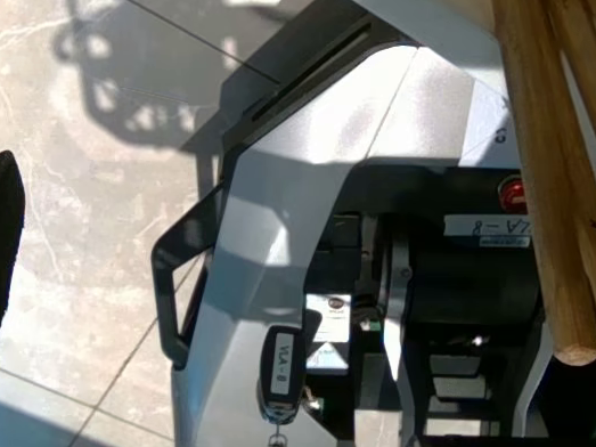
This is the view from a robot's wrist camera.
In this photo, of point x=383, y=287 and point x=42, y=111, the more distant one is point x=42, y=111.
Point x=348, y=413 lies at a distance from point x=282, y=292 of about 197 mm.
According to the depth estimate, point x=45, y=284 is 980 mm from the camera.
